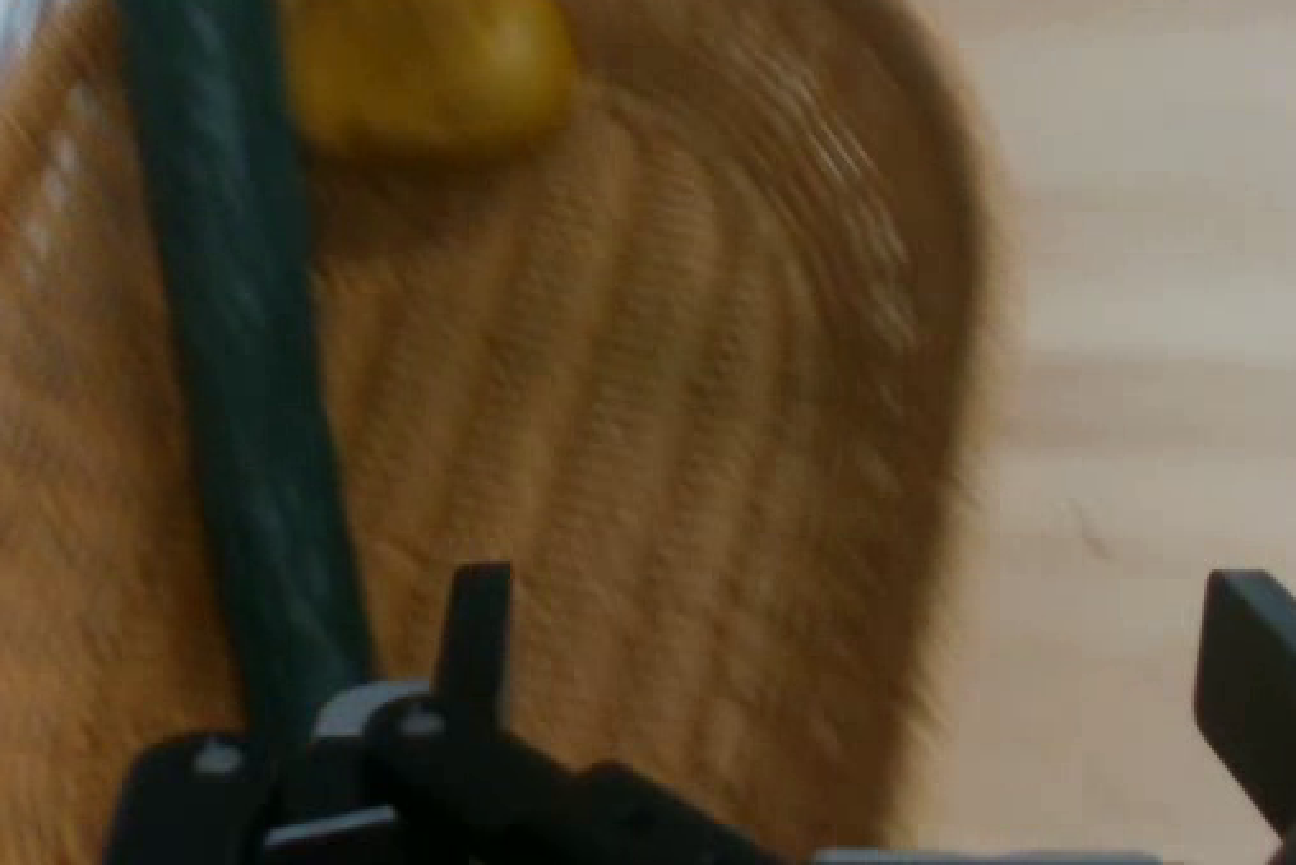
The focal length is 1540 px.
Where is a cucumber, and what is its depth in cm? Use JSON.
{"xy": [225, 200], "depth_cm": 36.0}
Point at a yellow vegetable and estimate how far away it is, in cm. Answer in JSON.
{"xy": [429, 59], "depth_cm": 39.4}
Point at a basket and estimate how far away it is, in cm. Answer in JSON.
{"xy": [651, 361], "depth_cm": 41.1}
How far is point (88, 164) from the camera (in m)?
0.41
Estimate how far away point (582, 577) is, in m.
0.39
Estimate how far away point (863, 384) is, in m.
0.39
